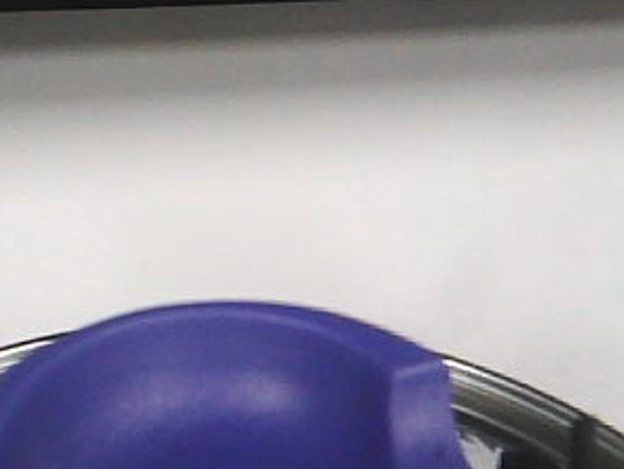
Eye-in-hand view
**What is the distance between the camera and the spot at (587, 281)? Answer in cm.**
49.3 cm.

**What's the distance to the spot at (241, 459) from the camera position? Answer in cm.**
12.2 cm.

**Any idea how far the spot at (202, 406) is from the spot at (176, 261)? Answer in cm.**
30.4 cm.

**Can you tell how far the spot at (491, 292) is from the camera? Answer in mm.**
478 mm.

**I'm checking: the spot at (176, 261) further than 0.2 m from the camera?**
Yep.

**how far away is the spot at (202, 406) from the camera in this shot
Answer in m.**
0.125 m.

